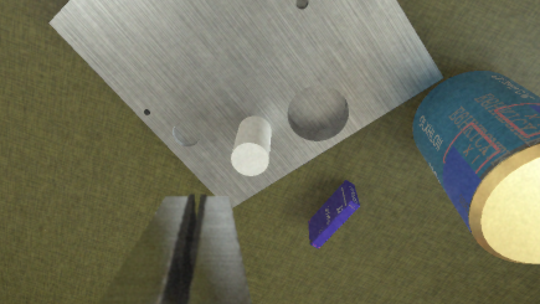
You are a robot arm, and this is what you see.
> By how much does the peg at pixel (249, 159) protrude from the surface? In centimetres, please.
4 centimeters
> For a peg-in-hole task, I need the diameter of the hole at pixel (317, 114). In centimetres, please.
4 centimeters
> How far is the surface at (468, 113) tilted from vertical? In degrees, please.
0°
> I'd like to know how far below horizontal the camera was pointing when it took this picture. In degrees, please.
62°
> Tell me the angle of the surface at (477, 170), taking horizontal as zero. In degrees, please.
90°
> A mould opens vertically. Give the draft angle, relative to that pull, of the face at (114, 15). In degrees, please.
90°
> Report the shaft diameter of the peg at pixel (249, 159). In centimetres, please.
2 centimeters
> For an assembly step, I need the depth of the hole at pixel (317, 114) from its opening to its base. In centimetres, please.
2 centimeters
